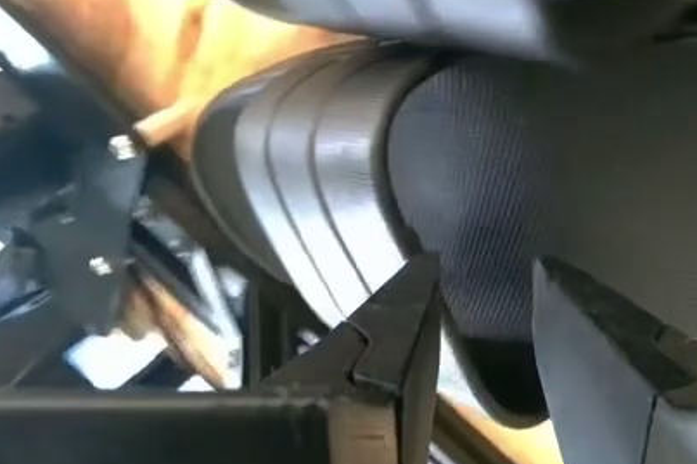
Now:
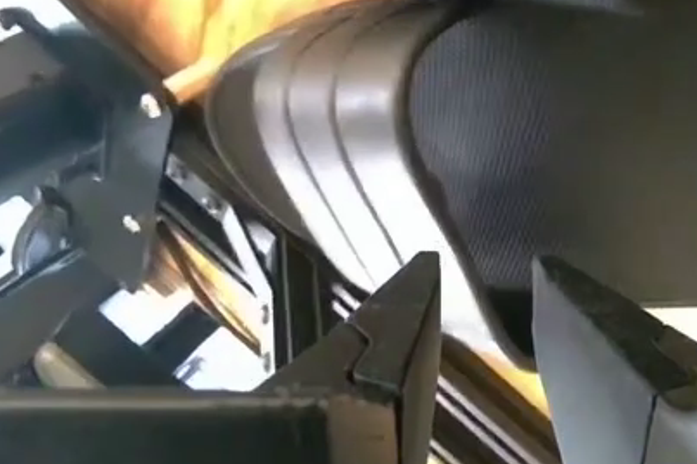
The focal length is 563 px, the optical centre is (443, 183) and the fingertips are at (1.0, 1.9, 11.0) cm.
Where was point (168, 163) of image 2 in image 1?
[138, 205]
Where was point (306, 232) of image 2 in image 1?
[283, 273]
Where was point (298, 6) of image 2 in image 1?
[274, 52]
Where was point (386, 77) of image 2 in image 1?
[367, 121]
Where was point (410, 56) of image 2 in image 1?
[391, 103]
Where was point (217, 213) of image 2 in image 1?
[186, 256]
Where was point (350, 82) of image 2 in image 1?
[331, 126]
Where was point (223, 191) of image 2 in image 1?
[194, 234]
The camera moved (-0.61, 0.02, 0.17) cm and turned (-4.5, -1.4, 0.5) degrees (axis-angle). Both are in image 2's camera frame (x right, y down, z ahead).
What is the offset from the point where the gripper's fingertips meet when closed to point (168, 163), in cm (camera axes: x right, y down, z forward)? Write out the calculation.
In image 1: (138, 205)
Lens distortion: small, but the parallax is too slight for a reliable depth
Estimated depth ≈ 25.1 cm
Right of the camera = (x − centre x) × depth / focal length = (168 − 443) × 25.1 / 563 = -12.3 cm
Down from the camera = (y − centre y) × depth / focal length = (163 − 183) × 25.1 / 563 = -0.9 cm
From the fingertips = (right, down, depth) − fingertips = (-12.3, -0.9, 25.1) − (1.0, 1.9, 11.0) = (-13.3, -2.8, 14.1) cm
Would the fingertips close on that exact spot? no
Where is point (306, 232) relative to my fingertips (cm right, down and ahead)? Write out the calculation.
In image 1: (283, 273)
Lens distortion: small
With the camera's turn undone = (283, 273) rotated by (4.5, 1.4, -0.5) degrees = (300, 229)
Parallax in x = 300 − 306 = -6 px, too small to triangulate
Estimated depth ≈ 18.9 cm
Right of the camera = (x − centre x) × depth / focal length = (306 − 443) × 18.9 / 563 = -4.6 cm
Down from the camera = (y − centre y) × depth / focal length = (232 − 183) × 18.9 / 563 = 1.6 cm
From the fingertips = (right, down, depth) − fingertips = (-4.6, 1.6, 18.9) − (1.0, 1.9, 11.0) = (-5.6, -0.3, 7.9) cm
Would the fingertips close on that exact spot? no
